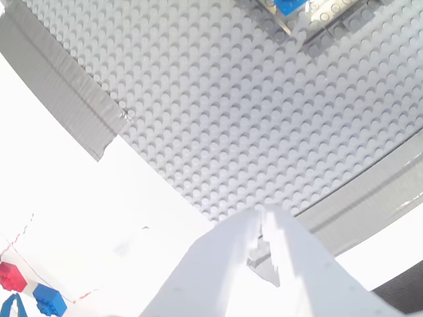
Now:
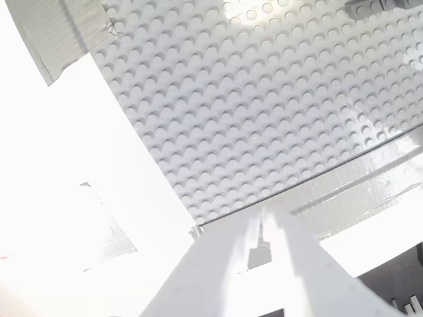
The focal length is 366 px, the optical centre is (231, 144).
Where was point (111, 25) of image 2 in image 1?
[125, 113]
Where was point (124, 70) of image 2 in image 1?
[147, 143]
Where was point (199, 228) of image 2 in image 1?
hidden
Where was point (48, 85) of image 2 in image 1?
[97, 161]
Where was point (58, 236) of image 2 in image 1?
[136, 268]
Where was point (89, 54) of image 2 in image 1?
[118, 135]
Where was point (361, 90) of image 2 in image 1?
[343, 117]
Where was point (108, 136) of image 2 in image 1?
[152, 191]
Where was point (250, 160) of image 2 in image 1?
[263, 194]
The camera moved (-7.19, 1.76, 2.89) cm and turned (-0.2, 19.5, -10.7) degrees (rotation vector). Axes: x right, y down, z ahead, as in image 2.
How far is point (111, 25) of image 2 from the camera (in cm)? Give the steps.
In image 1: (125, 113)
Lens distortion: too large to triangulate
Depth: about 15.3 cm
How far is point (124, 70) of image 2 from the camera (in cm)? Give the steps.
In image 1: (147, 143)
Lens distortion: too large to triangulate
Depth: about 16.5 cm
